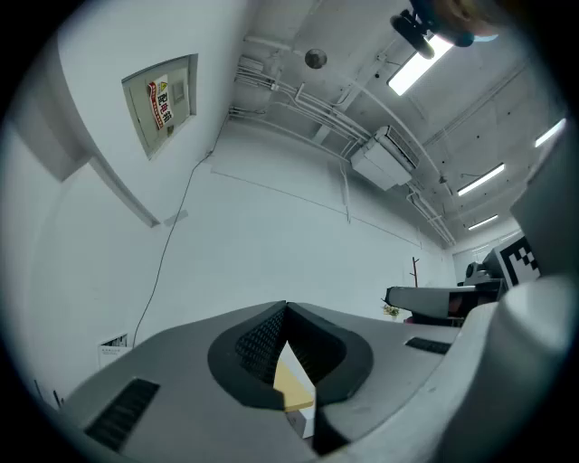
please estimate depth for the point at (392, 224)
[A] 4.37 m
[B] 2.01 m
[B] 2.01 m
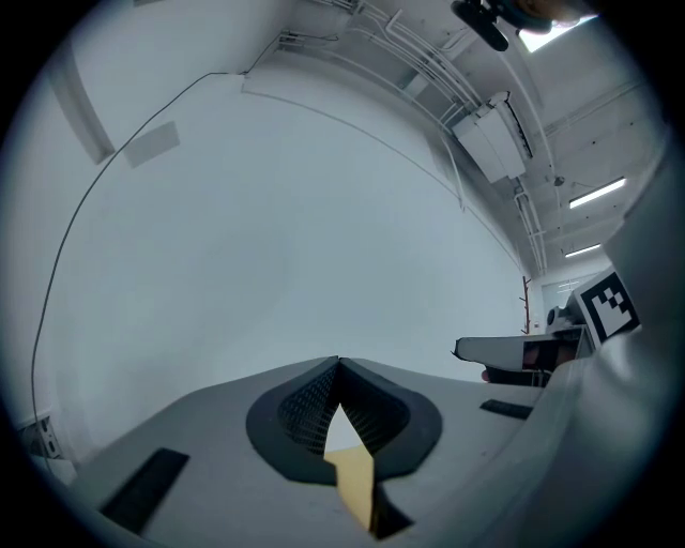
please estimate depth for the point at (425, 223)
[A] 0.73 m
[B] 1.44 m
[C] 2.83 m
[D] 0.37 m
[A] 0.73 m
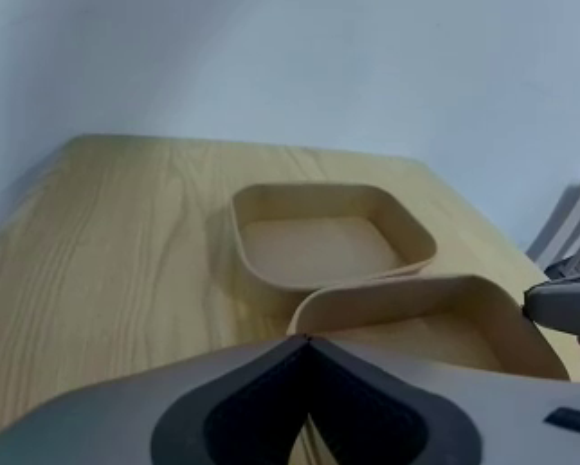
please estimate depth for the point at (233, 364)
[A] 0.13 m
[B] 0.06 m
[C] 0.21 m
[D] 0.09 m
[D] 0.09 m
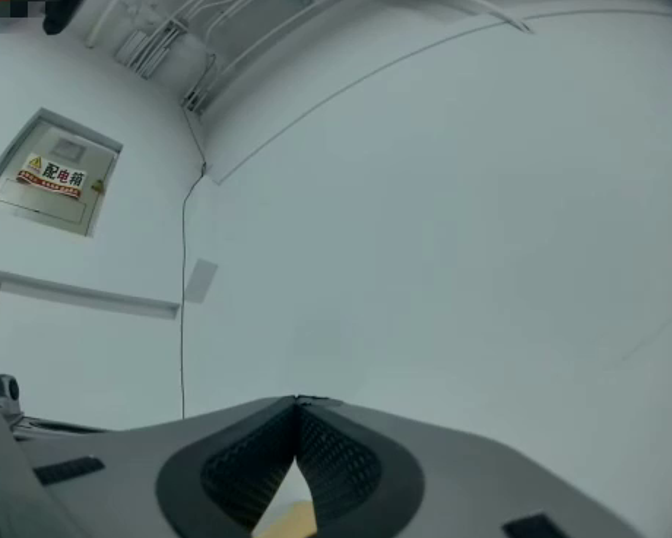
please estimate depth for the point at (176, 110)
[A] 0.41 m
[B] 0.66 m
[C] 0.26 m
[D] 1.06 m
[D] 1.06 m
